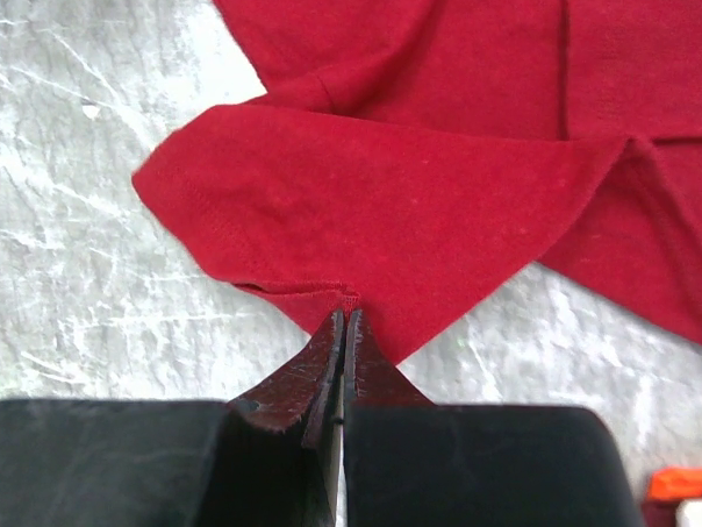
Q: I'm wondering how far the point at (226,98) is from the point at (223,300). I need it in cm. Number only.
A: 10.8
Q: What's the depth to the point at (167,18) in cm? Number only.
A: 23.9
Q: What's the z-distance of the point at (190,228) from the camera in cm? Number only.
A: 23.2
